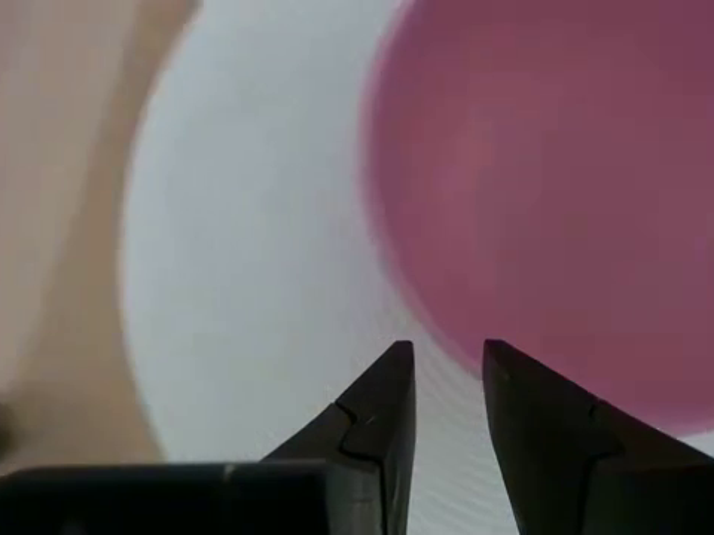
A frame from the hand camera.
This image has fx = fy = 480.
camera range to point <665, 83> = 0.167 m
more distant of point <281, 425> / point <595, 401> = Point <281, 425>
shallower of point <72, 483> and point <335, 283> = Point <72, 483>
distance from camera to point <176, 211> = 0.206 m
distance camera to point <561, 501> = 0.064 m
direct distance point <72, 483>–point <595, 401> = 0.067 m
